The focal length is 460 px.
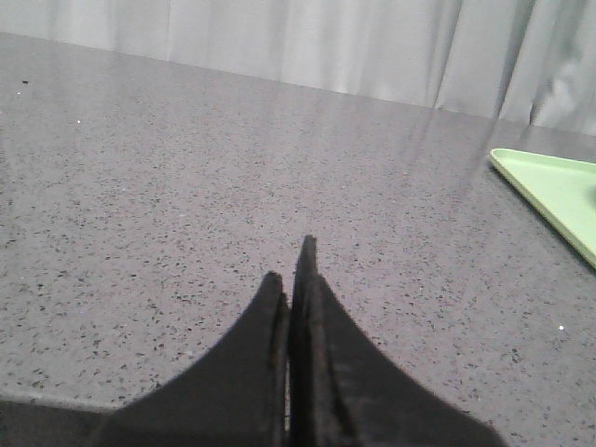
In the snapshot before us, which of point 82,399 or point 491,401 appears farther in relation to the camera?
point 491,401

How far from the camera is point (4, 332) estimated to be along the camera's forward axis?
19.4 centimetres

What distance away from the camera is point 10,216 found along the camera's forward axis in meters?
0.273

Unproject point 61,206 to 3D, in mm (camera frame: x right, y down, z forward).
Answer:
(-150, 2, 292)

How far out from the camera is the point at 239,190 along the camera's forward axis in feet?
1.164

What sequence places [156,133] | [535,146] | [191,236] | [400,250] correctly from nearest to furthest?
[191,236]
[400,250]
[156,133]
[535,146]

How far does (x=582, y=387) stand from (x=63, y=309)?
0.249m

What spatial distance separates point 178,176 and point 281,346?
28.5cm

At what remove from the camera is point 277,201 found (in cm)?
34.9

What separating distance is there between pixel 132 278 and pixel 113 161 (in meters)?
0.156

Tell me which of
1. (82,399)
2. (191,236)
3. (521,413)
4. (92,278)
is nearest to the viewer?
(82,399)

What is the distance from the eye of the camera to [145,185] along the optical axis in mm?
337

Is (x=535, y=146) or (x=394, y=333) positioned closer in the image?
(x=394, y=333)

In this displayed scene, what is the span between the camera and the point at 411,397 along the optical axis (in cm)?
6.7

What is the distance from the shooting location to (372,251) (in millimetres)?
304

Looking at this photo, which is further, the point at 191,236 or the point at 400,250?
the point at 400,250

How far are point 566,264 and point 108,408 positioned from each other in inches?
12.34

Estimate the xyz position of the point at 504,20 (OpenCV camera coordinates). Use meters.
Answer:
(0.313, -0.277, 0.701)

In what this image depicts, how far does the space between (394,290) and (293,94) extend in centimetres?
47.5

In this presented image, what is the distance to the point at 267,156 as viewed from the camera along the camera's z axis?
431 mm

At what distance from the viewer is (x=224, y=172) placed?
381 millimetres

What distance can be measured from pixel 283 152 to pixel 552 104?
21.75 inches

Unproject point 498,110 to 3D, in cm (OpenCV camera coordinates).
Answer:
(33.4, -15.4, 76.8)
